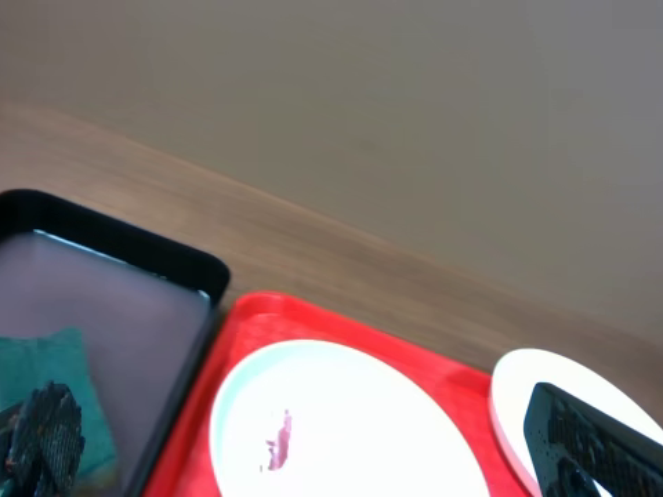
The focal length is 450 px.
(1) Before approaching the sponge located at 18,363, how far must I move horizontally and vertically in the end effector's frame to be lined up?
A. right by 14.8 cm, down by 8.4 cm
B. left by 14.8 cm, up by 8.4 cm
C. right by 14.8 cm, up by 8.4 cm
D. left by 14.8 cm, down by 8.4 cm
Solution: D.
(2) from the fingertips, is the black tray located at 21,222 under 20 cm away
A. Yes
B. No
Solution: B.
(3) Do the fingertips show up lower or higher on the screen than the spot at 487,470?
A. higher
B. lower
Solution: A.
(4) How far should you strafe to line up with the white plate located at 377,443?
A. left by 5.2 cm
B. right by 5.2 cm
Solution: B.
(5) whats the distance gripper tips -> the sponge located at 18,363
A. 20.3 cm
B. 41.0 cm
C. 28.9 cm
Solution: A.
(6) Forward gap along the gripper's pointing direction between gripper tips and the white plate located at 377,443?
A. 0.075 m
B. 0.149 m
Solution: B.
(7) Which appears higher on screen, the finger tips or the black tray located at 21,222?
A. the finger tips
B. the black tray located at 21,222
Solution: B.
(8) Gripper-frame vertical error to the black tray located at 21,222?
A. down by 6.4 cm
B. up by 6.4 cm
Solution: A.
